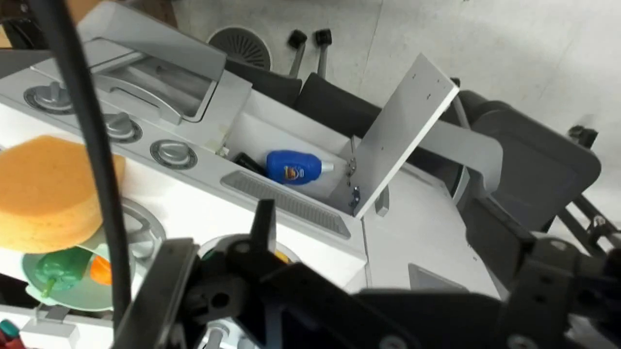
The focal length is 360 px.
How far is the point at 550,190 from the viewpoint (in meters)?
1.15

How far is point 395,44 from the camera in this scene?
119.5 centimetres

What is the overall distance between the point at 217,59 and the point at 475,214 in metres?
0.52

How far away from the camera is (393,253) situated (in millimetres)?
545

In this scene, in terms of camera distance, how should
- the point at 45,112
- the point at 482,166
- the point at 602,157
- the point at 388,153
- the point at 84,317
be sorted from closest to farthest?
the point at 45,112
the point at 388,153
the point at 482,166
the point at 84,317
the point at 602,157

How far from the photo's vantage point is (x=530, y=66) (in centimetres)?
119.9

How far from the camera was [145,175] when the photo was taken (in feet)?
1.36

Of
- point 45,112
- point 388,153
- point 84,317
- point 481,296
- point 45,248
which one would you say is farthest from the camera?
point 84,317

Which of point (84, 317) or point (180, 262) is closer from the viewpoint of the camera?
point (180, 262)

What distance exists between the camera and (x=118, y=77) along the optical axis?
493 mm

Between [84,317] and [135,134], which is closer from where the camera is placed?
[135,134]

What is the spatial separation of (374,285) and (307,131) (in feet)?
1.29

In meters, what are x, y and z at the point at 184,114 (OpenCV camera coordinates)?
(-0.189, -0.092, 0.533)

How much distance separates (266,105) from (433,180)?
0.44 m

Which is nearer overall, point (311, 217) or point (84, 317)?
point (311, 217)

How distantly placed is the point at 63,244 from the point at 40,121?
5.61 inches

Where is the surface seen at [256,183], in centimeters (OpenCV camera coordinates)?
(-7.4, 1.2, 48.8)

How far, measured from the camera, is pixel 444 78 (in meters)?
0.47

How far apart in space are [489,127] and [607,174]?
72.3 cm

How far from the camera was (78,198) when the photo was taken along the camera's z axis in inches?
13.39

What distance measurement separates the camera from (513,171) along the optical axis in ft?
3.70

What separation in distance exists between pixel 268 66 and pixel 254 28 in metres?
0.13

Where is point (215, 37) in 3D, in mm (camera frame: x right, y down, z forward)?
(-323, -466, 1202)
